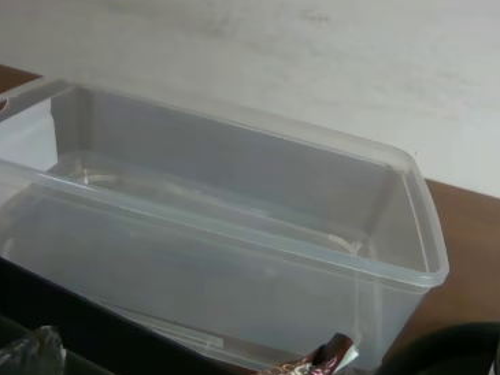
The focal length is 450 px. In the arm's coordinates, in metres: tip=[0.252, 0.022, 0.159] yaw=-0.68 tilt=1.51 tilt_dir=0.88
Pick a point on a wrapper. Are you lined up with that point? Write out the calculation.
Wrapper: pixel (304, 368)
Spot straight below the gripper: below the picture
Error right in the picture ≈ 0.046 m
Error up in the picture ≈ 0.110 m
Picture right, in the arm's axes = (cos(yaw), sin(yaw)) = (cos(-0.68), sin(-0.68)) = (0.778, -0.629)
Picture up, in the arm's axes = (-sin(yaw), cos(yaw)) = (0.629, 0.778)
Move = error right × picture right + error up × picture up = 0.046 × (0.778, -0.629) + 0.110 × (0.629, 0.778) = (0.105, 0.057) m
Target = tip + move = (0.252, 0.022) + (0.105, 0.057) = (0.357, 0.079) m
Length of the move = √(0.105² + 0.057²) = 0.119 m
Lined up (within 0.02 m)? 0.119 ≥ 0.02, so no
